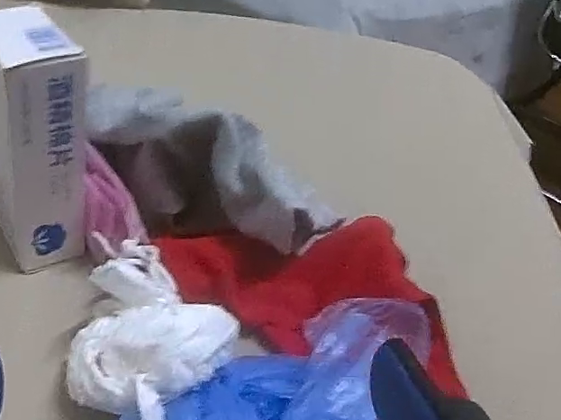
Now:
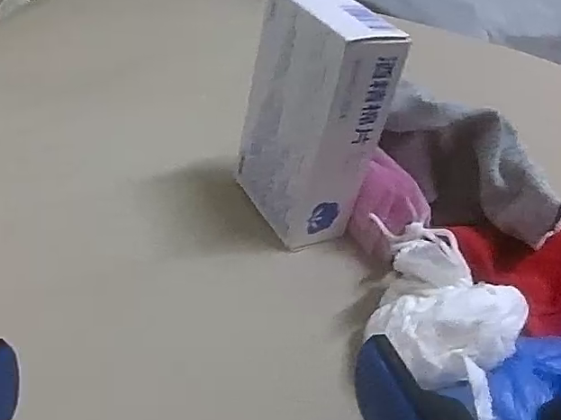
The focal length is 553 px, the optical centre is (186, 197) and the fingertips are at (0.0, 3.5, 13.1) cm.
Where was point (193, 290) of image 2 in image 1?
out of view
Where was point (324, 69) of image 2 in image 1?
out of view
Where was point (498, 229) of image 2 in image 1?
[248, 237]
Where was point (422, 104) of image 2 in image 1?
[140, 115]
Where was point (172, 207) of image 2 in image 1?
out of view
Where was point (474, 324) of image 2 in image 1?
[150, 347]
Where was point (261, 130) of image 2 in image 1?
out of view
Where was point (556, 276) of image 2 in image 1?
[321, 283]
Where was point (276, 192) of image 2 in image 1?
[5, 218]
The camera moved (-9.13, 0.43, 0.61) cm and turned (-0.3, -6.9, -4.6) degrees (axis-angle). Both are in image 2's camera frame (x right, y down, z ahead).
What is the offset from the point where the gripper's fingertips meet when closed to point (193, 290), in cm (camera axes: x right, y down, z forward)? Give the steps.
Same point in image 1: out of view, so can't triangulate
Depth by eye ≈ 22.1 cm
Right of the camera = (x − centre x) × depth ÷ focal length = (193 − 186) × 22.1 ÷ 553 = 0.3 cm
Down from the camera = (y − centre y) × depth ÷ focal length = (290 − 197) × 22.1 ÷ 553 = 3.7 cm
From the fingertips = (right, down, depth) − fingertips = (0.3, 3.7, 22.1) − (0.0, 3.5, 13.1) = (0.3, 0.2, 9.0) cm
Is that point where the fingertips would close? no
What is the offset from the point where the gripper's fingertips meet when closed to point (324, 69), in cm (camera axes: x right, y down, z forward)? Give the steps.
Same point in image 1: out of view, so can't triangulate
Depth by eye ≈ 19.2 cm
Right of the camera ≈ 5.0 cm
Down from the camera ≈ -4.6 cm
From the fingertips = (right, down, depth) − fingertips = (5.0, -4.6, 19.2) − (0.0, 3.5, 13.1) = (5.0, -8.1, 6.1) cm
Is that point where the fingertips would close? no
